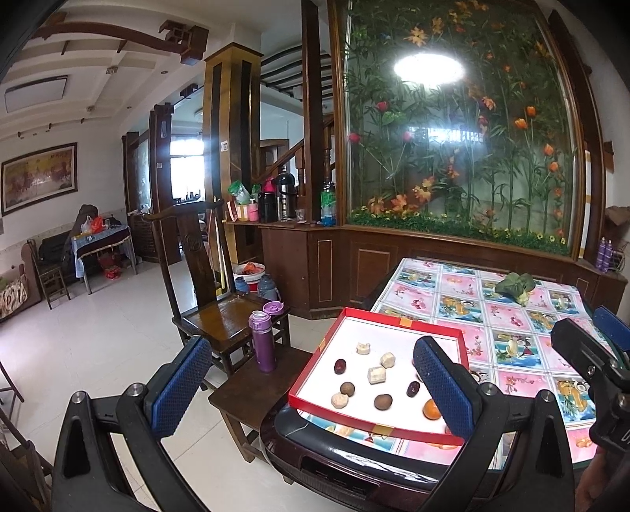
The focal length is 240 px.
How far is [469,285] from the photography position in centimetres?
67.0

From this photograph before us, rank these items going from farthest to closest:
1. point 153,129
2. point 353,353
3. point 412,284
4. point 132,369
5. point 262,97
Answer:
point 262,97 > point 153,129 > point 132,369 > point 412,284 > point 353,353

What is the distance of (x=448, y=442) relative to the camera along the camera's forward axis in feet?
0.709

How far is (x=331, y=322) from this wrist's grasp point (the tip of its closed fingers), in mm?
1765

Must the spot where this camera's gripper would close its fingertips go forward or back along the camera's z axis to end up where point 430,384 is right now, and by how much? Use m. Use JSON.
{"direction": "back", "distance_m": 0.044}

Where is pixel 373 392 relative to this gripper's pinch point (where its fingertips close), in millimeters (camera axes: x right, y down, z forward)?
(92, 155, 193)

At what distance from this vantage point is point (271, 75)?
2.922 metres

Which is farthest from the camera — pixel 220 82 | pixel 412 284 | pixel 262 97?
pixel 262 97

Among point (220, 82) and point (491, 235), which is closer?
point (491, 235)

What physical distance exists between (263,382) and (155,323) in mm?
1634

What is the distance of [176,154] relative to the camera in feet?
12.603

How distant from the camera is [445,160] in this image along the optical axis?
4.189 ft

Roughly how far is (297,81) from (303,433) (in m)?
4.551

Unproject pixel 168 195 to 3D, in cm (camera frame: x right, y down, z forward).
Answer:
(-215.8, -105.6, 307.3)

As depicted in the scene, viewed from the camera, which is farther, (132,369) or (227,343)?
(132,369)

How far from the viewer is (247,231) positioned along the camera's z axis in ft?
7.285

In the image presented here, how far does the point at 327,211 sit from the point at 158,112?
10.268ft

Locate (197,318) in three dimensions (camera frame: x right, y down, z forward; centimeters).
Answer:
(-52.7, 23.9, 100.6)

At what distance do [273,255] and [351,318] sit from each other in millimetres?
1441

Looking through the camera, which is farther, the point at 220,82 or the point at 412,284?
the point at 220,82

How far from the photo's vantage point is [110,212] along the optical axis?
10.818 feet

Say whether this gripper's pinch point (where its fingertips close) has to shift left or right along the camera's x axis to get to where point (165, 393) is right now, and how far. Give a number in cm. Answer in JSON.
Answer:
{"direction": "left", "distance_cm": 5.1}

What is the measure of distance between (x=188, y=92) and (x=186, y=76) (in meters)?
0.243

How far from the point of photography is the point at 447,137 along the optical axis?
4.007 feet

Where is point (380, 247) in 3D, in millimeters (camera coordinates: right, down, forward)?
(464, -126, 1607)

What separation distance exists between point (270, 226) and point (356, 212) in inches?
25.16

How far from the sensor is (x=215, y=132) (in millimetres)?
1913
